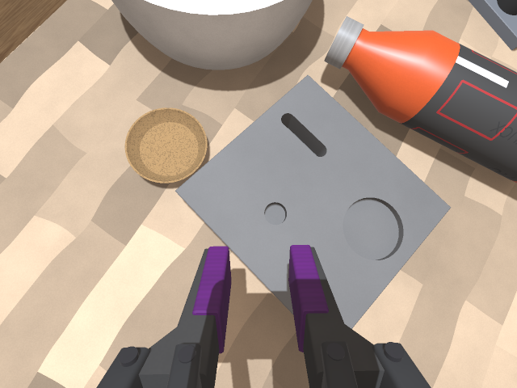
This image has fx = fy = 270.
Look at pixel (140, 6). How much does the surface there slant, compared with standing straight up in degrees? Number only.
2

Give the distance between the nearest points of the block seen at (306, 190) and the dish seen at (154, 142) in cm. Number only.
0.5

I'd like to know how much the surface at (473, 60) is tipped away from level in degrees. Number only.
9

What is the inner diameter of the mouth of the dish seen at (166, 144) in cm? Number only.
5.2

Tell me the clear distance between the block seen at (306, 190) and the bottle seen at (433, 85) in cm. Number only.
1.7

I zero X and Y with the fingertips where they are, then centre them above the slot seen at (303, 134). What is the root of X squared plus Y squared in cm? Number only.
8.8

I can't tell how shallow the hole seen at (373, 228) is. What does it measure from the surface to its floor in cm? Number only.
0.5

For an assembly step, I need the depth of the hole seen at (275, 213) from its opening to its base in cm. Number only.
0.5

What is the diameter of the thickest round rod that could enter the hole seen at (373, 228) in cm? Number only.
4.0

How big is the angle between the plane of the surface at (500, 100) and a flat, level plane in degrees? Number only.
24

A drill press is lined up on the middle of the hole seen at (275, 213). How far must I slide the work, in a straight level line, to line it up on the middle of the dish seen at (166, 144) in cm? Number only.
8.6

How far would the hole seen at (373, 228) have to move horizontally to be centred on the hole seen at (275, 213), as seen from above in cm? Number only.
6.3

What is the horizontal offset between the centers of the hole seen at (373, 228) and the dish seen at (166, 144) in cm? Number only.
14.5

